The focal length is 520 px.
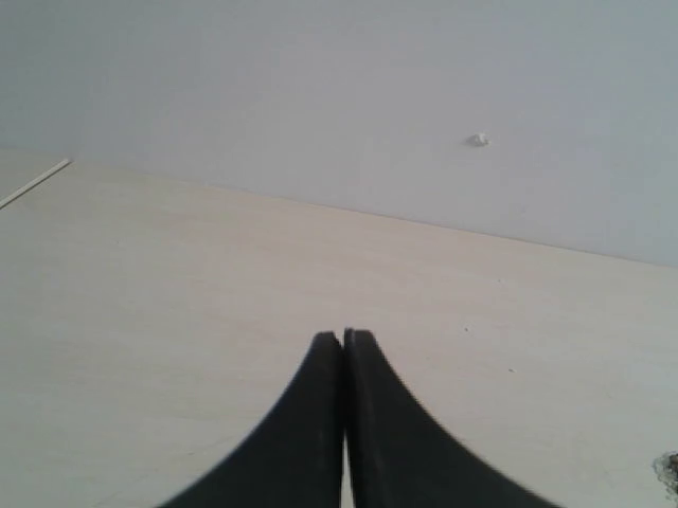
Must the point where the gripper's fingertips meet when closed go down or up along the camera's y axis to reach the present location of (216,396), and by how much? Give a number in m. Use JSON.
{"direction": "down", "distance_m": 0.089}

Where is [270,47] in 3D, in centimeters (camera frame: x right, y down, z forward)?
(-7.5, -20.7, 59.2)

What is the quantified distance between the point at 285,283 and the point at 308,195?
7.55 inches

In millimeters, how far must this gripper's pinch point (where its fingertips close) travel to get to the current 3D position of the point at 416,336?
376

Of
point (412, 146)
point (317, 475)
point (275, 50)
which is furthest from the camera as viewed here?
point (412, 146)

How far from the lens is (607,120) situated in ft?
2.005

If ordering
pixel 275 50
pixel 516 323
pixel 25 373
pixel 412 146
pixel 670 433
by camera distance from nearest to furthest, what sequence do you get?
pixel 25 373, pixel 670 433, pixel 516 323, pixel 275 50, pixel 412 146

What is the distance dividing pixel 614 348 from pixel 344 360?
50.4 centimetres

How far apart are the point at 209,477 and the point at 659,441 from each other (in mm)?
458

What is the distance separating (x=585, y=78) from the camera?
1.928 feet

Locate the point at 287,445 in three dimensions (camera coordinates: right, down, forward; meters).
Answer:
(-0.007, 0.030, 0.073)

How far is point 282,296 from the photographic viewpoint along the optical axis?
502mm

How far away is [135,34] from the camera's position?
0.595 m

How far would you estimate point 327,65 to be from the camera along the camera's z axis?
0.597 meters

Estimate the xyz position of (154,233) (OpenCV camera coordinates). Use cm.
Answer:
(-19.8, 0.3, 56.8)

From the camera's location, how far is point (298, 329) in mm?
463

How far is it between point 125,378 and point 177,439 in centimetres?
6.9

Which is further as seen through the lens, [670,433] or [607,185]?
[607,185]

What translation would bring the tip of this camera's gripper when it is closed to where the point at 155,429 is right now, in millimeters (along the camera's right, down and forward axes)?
(-122, 100, 230)

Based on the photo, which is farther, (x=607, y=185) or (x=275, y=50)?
(x=607, y=185)

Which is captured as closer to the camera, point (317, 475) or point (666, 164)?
point (317, 475)

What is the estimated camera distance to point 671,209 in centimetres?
66.3

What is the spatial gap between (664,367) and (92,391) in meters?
0.500

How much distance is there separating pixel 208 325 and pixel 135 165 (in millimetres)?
326

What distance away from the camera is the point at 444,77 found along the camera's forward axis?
0.597m

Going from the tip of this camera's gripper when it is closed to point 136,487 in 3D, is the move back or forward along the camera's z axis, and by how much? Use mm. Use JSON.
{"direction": "forward", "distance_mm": 192}

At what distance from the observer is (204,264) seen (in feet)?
1.746
